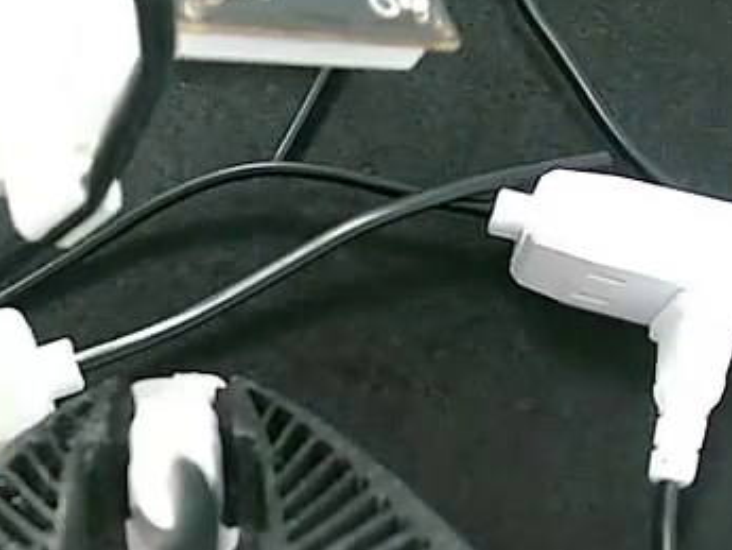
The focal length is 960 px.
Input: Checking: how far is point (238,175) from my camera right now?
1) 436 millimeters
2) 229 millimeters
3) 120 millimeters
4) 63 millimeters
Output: 2
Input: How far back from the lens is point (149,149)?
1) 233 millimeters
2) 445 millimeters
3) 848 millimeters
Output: 1
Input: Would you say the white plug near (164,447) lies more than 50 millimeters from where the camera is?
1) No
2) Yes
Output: 2
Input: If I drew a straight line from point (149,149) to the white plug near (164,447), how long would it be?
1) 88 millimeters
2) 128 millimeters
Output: 2
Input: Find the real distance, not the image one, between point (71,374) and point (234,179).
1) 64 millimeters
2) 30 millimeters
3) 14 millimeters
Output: 1
